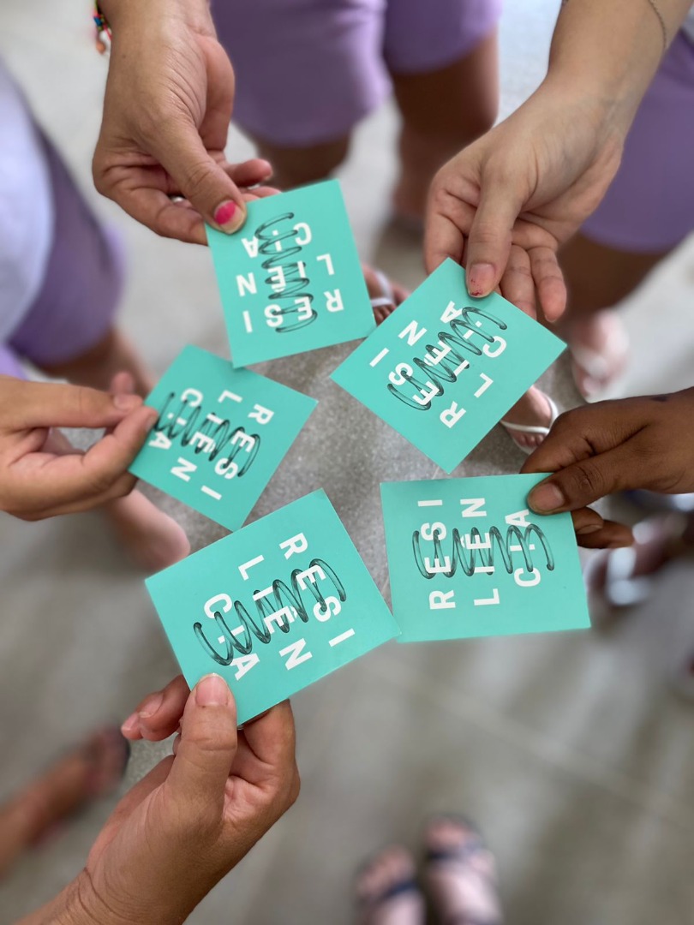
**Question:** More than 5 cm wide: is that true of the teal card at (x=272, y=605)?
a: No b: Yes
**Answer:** b

